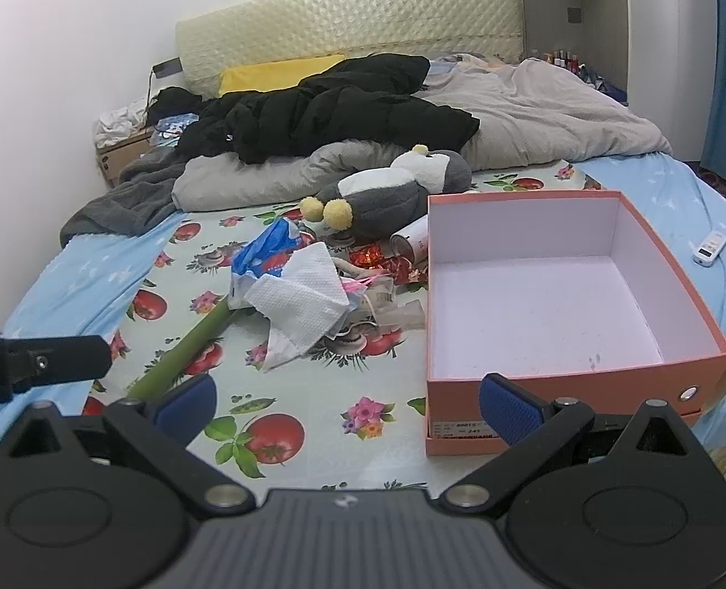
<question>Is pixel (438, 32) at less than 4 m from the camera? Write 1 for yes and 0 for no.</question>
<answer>1</answer>
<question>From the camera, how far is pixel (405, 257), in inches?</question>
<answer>I'd estimate 25.1 in.</answer>
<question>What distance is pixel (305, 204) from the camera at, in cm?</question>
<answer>Somewhere near 71.9 cm.</answer>
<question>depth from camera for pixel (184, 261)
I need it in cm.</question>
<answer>Close to 75.9 cm.</answer>
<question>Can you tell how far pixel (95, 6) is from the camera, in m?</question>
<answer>1.400 m from the camera.</answer>
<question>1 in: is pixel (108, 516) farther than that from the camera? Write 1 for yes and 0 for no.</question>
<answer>1</answer>
